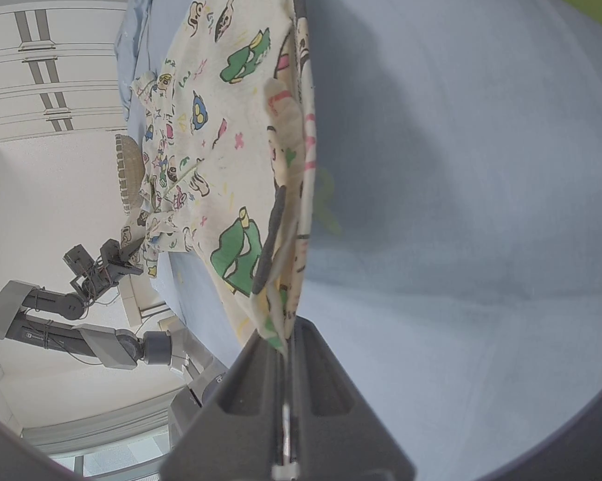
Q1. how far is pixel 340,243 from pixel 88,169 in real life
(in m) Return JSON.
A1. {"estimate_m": 2.96}

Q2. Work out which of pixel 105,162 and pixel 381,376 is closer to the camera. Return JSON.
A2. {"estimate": "pixel 381,376"}

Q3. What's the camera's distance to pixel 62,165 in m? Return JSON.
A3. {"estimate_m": 1.66}

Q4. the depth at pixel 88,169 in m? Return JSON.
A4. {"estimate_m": 1.89}

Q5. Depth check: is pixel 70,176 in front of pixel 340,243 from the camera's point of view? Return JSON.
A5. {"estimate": false}

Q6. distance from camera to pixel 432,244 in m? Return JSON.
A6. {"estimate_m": 0.09}

